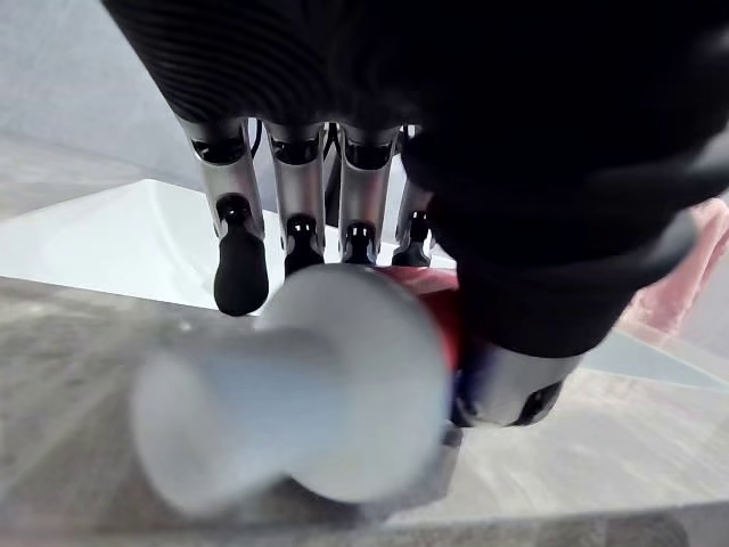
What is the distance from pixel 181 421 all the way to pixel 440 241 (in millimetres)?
59

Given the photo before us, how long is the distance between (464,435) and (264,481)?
0.065 m

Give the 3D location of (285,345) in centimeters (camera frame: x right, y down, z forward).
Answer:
(-1.9, 1.3, 7.3)

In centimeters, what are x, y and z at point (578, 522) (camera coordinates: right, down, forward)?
(5.6, 6.4, 9.2)

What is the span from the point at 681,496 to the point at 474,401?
10.0 cm

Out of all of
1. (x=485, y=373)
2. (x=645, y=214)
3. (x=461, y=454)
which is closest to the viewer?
(x=645, y=214)

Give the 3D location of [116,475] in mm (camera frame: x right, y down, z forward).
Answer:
(-49, 37, 66)

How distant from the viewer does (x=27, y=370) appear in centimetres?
8.3

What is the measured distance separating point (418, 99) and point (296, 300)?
0.171 ft

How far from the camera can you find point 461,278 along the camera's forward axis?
70 millimetres

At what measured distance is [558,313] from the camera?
0.063 metres

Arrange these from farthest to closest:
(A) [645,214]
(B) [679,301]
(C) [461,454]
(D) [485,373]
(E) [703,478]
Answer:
(B) [679,301] > (E) [703,478] > (C) [461,454] > (D) [485,373] > (A) [645,214]

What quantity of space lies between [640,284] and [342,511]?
0.236ft

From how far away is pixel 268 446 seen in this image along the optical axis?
0.207 ft

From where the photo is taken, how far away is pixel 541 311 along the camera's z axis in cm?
6.3

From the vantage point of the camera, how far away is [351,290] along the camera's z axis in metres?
0.078

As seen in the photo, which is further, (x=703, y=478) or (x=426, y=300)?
(x=703, y=478)

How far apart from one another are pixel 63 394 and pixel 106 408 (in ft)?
0.036

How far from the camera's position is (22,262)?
6.35 inches

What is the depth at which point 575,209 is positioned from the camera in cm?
5.3

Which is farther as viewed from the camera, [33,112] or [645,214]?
[33,112]

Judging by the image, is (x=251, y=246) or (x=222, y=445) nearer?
(x=222, y=445)

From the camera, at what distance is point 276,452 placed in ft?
0.211
